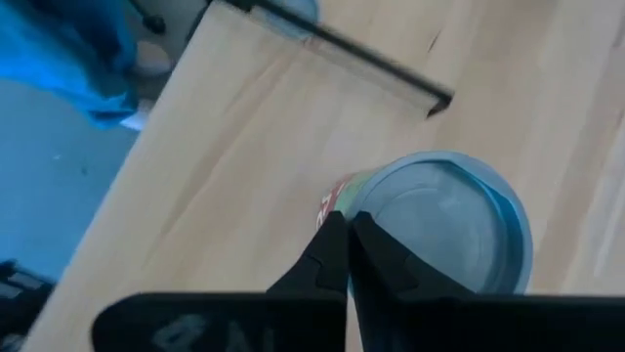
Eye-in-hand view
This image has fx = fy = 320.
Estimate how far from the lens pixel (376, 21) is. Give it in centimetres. Approximately 41.7 centimetres
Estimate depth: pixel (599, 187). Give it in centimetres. Approximately 43.3 centimetres
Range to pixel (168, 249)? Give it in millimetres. Approximately 233 millimetres
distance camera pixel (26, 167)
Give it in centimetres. Approximately 110.5 centimetres
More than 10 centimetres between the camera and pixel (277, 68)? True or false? True
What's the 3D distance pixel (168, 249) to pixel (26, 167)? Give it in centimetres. Approximately 125.5 centimetres
